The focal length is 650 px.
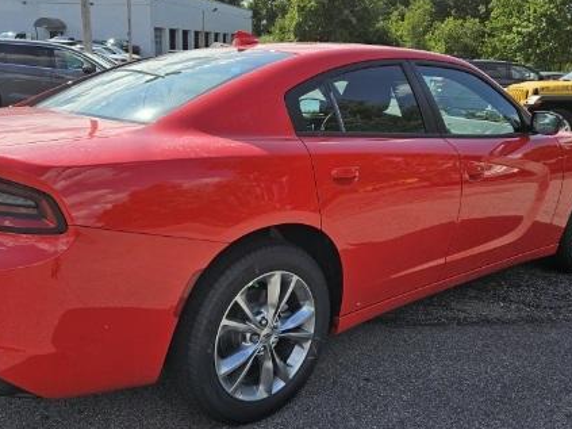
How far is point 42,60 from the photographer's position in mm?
13238

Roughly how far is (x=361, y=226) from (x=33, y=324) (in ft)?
4.79

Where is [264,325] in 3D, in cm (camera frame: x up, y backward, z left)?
(-46, -270, 9)

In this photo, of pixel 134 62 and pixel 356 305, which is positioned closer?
pixel 356 305

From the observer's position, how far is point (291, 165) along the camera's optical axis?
2602mm

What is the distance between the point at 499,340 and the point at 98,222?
2.49 meters

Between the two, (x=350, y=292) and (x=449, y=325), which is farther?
(x=449, y=325)

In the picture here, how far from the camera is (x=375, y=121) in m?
3.12

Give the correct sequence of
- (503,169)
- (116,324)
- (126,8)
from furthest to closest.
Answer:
(126,8)
(503,169)
(116,324)

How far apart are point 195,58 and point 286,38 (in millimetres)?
57067

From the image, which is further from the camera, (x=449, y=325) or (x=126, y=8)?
(x=126, y=8)

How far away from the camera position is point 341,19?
180 ft

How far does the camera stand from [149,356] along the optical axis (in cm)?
234

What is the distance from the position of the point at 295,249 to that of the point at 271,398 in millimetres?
644

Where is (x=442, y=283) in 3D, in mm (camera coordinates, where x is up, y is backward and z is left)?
(-373, -3579, -847)

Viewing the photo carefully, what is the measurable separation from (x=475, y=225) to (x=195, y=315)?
6.02ft

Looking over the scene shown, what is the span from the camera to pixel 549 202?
4207mm

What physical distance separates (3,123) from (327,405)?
1835mm

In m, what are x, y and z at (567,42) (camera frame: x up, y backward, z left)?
(8.28, -32.08, -13.54)

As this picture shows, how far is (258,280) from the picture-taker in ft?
8.61

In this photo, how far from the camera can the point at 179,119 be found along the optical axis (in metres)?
2.53

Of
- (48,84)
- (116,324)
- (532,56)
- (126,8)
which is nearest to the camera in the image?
(116,324)

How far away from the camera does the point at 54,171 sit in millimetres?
2034
